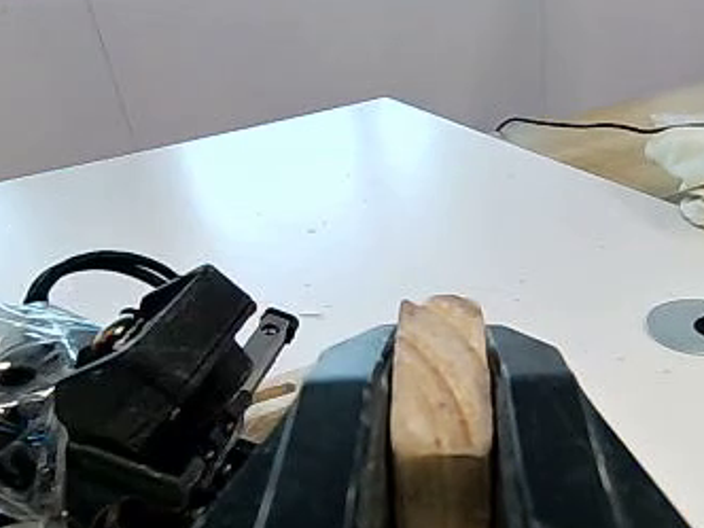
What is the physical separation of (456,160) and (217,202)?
0.26m

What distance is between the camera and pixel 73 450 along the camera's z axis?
7.12 inches

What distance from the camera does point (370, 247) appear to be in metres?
0.55

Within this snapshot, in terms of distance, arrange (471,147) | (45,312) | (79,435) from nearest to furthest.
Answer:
(79,435), (45,312), (471,147)

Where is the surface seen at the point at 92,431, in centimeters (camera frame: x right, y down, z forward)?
(-6.9, 4.5, 17.9)

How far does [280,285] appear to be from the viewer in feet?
1.65

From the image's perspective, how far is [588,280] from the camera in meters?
0.44

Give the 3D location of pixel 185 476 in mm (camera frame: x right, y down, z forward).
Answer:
(-47, 60, 183)

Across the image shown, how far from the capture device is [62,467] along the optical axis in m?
0.19

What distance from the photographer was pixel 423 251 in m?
0.52

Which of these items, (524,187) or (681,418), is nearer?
(681,418)

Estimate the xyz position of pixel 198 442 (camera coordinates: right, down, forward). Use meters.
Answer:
(-0.045, 0.052, 0.191)

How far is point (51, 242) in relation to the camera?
0.66 meters

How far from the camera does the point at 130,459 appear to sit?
0.588 ft

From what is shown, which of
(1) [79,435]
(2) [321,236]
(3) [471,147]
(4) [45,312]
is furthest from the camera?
(3) [471,147]

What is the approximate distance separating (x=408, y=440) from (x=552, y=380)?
0.75 inches

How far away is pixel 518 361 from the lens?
3.14 inches

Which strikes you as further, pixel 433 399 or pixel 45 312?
pixel 45 312

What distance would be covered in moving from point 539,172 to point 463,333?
59.6 cm

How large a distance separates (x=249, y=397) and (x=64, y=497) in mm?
58

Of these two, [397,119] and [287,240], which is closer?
[287,240]

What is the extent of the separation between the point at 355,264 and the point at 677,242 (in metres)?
0.25
